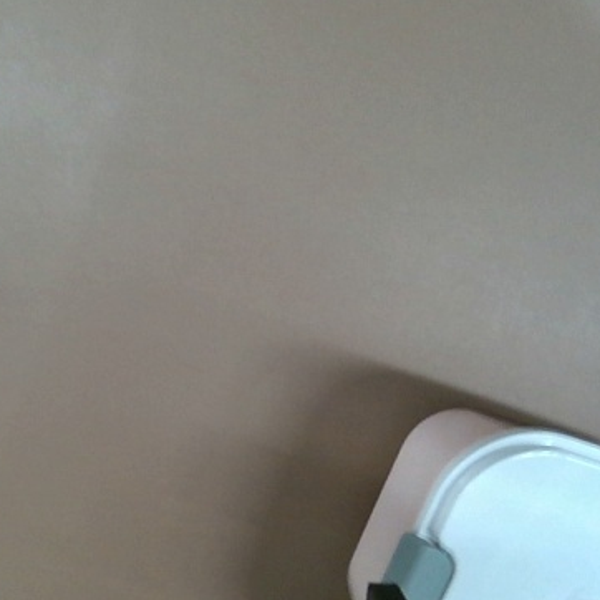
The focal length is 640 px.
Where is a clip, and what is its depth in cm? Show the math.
Location: (420, 567)
Edges: (389, 563), (444, 591)
Apparent span = √((444 − 389)² + (591 − 563)²) = 62 px
Physical span ≈ 3.7 cm
Depth = focal length × physical span / apparent span = 640 × 3.7 / 62 = 38.2 cm
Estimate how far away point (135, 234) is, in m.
0.49
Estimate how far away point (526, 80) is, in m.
0.47
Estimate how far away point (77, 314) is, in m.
0.51
